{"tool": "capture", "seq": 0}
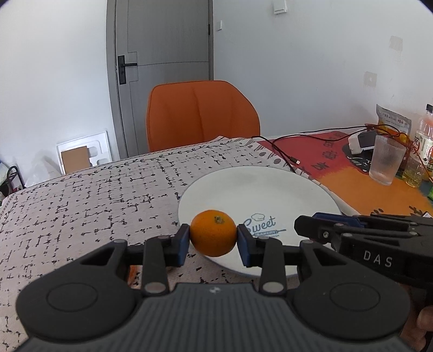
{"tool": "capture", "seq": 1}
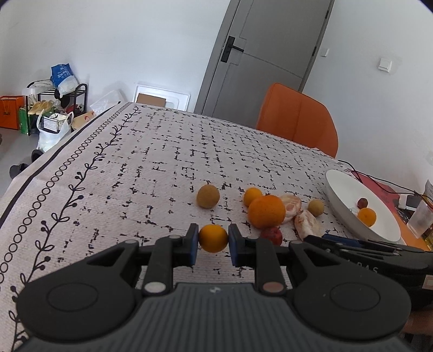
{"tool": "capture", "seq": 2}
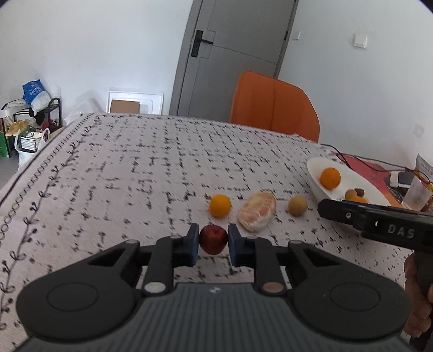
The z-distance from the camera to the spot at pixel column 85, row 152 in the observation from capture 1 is two hundred thirty-one millimetres.
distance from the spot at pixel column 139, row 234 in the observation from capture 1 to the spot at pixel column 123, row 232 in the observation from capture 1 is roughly sixteen millimetres
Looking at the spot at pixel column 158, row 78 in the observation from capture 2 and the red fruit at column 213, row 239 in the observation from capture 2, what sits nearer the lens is the red fruit at column 213, row 239 in the observation from capture 2.
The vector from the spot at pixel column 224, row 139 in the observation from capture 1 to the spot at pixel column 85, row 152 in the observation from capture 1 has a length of two hundred sixty-five millimetres.
